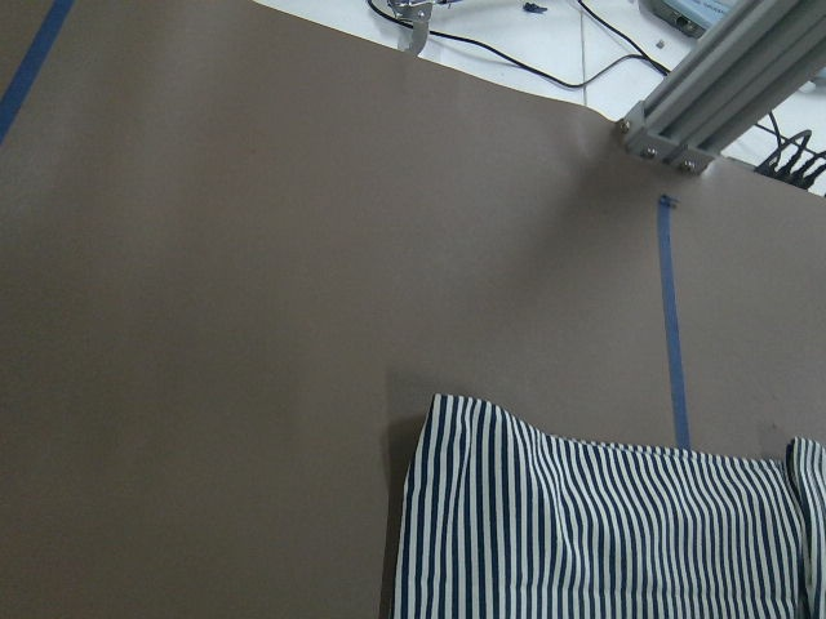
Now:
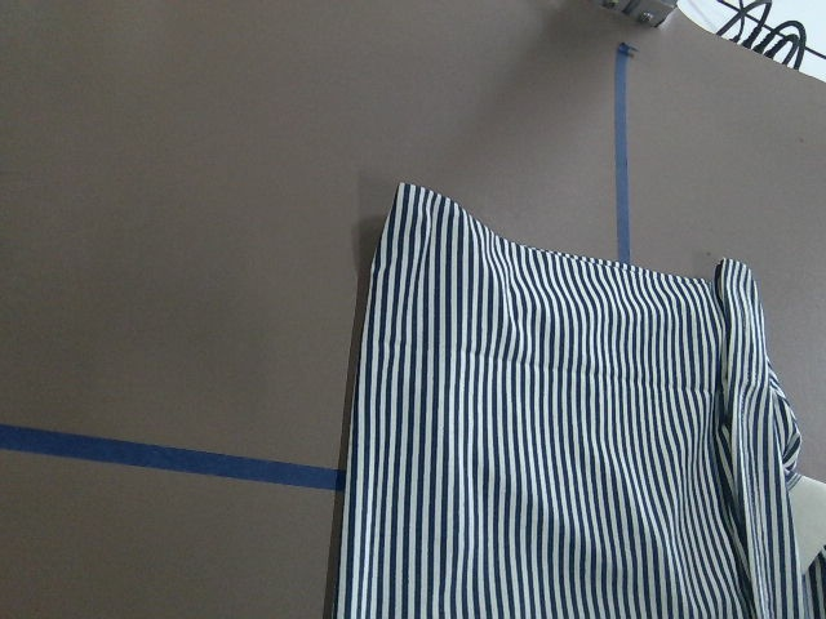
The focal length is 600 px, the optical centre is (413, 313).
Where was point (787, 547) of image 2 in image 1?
out of view
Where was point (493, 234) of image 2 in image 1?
[539, 432]
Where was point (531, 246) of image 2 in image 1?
[580, 440]
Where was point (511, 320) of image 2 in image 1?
[565, 539]
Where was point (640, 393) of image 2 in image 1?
[715, 611]
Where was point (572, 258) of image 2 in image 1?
[627, 450]
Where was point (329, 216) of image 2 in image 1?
[358, 426]
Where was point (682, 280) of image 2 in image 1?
[749, 464]
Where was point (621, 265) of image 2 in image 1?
[681, 452]
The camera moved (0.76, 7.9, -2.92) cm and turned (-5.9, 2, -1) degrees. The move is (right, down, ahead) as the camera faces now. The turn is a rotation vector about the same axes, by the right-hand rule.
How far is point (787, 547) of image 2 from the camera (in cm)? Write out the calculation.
Same point in image 1: out of view, so can't triangulate
Estimated depth ≈ 35.4 cm
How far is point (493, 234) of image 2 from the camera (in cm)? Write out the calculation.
Same point in image 1: (539, 432)
Lens distortion: small
With the camera's turn undone = (539, 432) rotated by (5.9, -2, 1) degrees = (514, 370)
Shift in y = 370 - 234 = 136 px
Pixels from centre = 370 - 313 = 57 px
Depth = (focal length × move down - pixels from centre × move ahead) / shift = (600 × 7.9 - 57 × (-2.92)) / 136 = (4740 - (-166.44)) / 136 = 4906.44 / 136 = 36.1 cm
